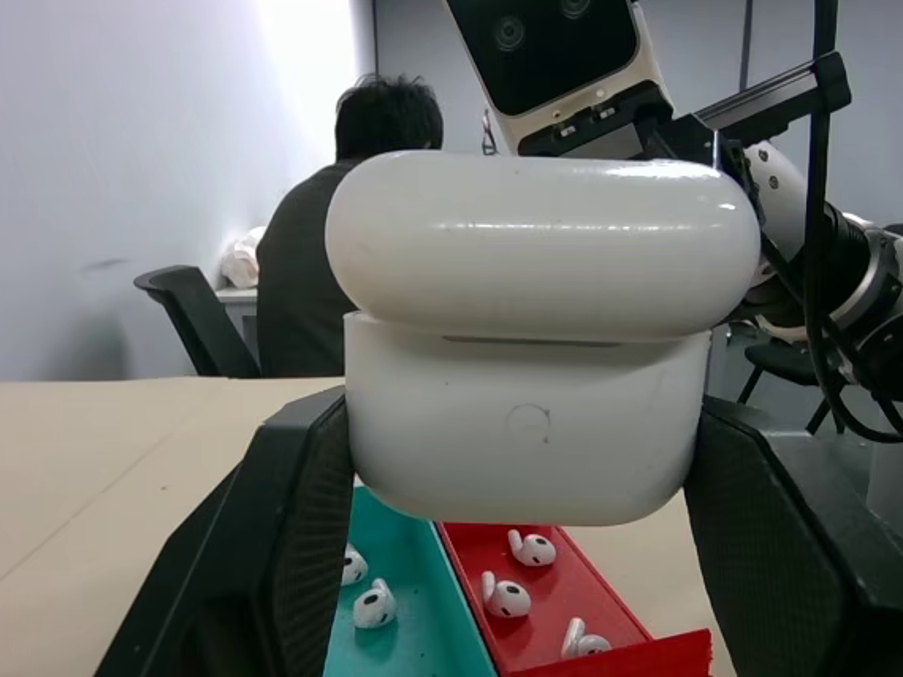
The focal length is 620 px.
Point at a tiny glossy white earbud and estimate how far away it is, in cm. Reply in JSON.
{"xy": [374, 608], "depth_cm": 28.7}
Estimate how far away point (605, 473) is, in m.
0.087
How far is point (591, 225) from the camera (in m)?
0.075
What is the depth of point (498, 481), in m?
0.088
